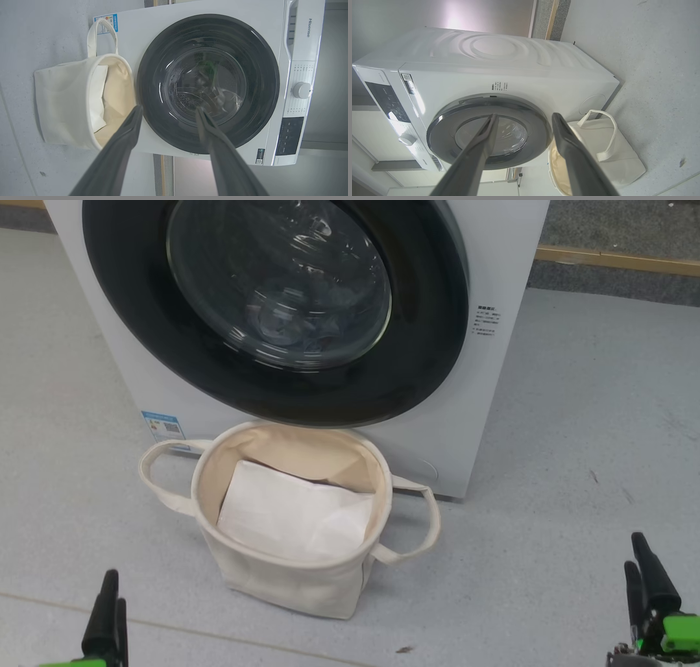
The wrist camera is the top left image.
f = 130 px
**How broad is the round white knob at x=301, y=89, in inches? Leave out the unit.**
2.2

